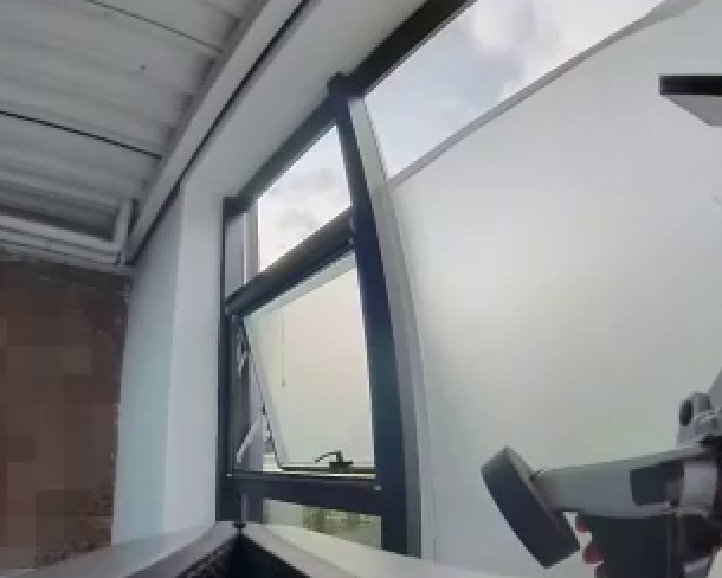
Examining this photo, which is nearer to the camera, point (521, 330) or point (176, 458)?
point (521, 330)

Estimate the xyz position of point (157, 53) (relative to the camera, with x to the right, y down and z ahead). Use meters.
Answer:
(-0.845, -1.151, 1.365)

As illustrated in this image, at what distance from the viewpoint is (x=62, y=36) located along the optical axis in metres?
1.09

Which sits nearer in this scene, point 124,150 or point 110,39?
point 110,39

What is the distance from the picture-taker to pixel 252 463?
145.6 centimetres

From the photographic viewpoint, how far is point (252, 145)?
5.543 ft

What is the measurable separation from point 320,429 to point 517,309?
0.83m

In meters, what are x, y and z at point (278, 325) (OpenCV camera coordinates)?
(-0.367, 0.163, 1.584)

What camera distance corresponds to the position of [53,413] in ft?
5.28

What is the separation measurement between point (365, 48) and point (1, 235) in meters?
2.36

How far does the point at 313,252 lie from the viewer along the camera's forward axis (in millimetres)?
1328

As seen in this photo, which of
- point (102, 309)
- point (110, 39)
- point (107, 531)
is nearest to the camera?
point (110, 39)

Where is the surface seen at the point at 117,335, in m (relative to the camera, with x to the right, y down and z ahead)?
(-1.738, 0.299, 2.153)

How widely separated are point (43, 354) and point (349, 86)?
2.38 meters

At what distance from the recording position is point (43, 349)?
1705 millimetres

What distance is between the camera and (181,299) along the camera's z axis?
1.51 m

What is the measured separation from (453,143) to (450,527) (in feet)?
3.50

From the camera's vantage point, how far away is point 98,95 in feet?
4.69

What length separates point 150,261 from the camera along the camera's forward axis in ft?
6.69

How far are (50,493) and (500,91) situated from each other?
2963mm

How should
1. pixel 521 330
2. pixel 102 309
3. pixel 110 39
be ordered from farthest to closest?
pixel 102 309 > pixel 110 39 > pixel 521 330

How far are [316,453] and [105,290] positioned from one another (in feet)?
6.77
